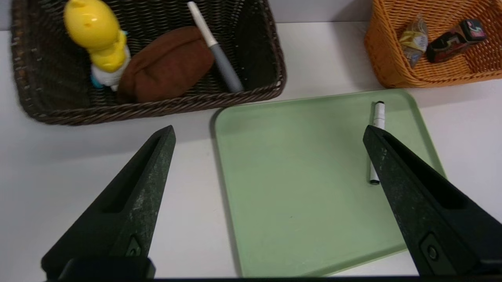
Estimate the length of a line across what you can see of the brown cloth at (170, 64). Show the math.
Real size ≈ 14.1 cm
Edge pixels: (118, 100), (205, 42)
Apparent size = √((205 − 118)² + (100 − 42)²) = 105 px
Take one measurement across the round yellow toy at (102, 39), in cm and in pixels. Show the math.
Real size ≈ 4.7 cm
Edge pixels: (85, 48), (122, 30)
Apparent size = √((122 − 85)² + (48 − 30)²) = 41 px
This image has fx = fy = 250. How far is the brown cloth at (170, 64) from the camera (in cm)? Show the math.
Depth = focal length × real size / apparent size = 250 × 14.1 / 105 = 33.6 cm
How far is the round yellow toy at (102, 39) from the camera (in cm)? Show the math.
Depth = focal length × real size / apparent size = 250 × 4.7 / 41 = 28.7 cm
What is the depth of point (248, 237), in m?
0.35
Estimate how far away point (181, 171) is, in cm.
36.4
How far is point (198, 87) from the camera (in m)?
0.40
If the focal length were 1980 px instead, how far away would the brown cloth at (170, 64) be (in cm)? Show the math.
Depth = focal length × real size / apparent size = 1980 × 14.1 / 105 = 265.9 cm
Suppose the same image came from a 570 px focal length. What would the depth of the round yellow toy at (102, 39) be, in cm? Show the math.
Depth = focal length × real size / apparent size = 570 × 4.7 / 41 = 65.3 cm
